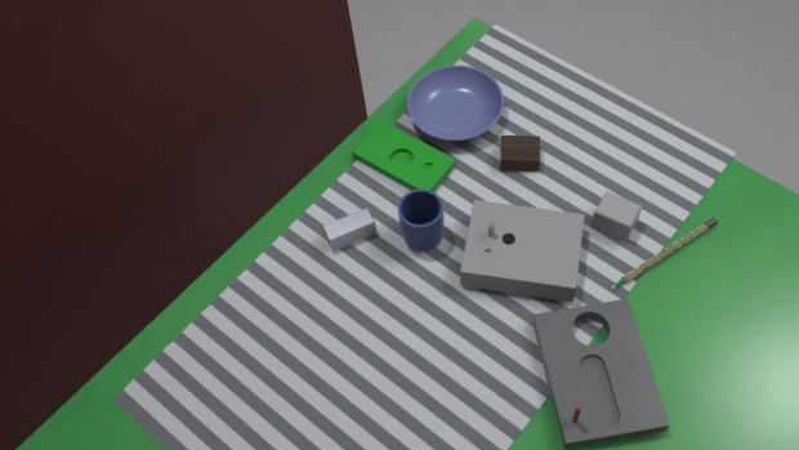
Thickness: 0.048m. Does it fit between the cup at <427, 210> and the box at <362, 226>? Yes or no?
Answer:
No.
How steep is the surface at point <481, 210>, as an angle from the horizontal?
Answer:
0 deg.
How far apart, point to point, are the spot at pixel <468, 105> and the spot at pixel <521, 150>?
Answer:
0.099m.
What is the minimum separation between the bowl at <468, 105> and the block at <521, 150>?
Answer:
0.014m.
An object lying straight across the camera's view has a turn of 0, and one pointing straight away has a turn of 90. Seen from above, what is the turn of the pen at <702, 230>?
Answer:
33 deg.
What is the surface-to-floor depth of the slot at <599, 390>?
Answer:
0.005m.
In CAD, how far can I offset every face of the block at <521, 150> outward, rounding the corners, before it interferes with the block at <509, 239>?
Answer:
0.062m.
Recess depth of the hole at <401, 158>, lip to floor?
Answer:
0.006m.
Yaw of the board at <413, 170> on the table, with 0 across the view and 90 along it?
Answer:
36 deg.
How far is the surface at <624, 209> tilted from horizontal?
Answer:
0 deg.
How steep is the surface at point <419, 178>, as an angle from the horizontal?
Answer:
0 deg.
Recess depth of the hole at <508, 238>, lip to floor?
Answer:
0.017m.
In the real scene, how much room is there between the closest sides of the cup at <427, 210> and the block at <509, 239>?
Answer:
0.027m.
